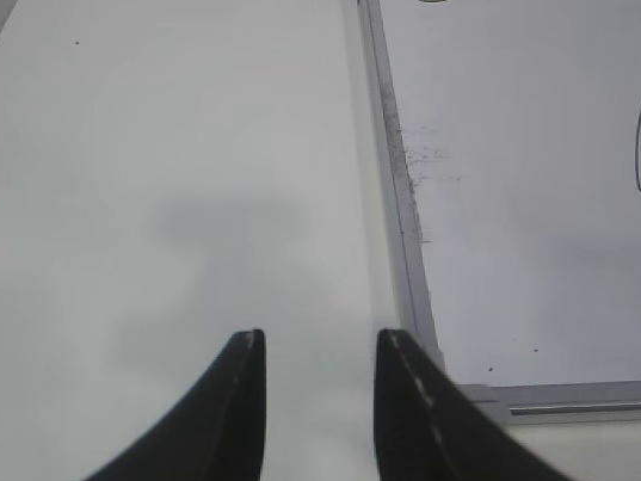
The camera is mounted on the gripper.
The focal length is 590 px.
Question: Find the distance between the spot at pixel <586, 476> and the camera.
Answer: 11.5 inches.

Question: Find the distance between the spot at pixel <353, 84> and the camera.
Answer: 18.6 inches.

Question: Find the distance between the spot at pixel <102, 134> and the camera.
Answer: 17.8 inches.

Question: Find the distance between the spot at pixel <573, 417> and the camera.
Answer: 12.1 inches.

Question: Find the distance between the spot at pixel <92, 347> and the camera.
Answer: 13.6 inches.

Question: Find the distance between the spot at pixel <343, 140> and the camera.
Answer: 17.1 inches.

